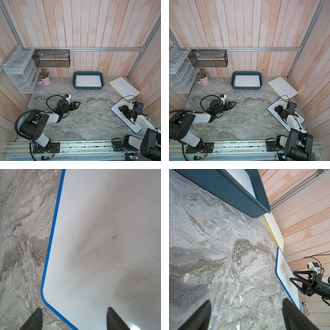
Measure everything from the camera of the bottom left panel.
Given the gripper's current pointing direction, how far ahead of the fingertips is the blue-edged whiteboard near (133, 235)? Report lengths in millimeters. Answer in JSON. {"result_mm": 38}
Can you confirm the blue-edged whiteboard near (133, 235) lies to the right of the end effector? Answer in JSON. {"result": true}
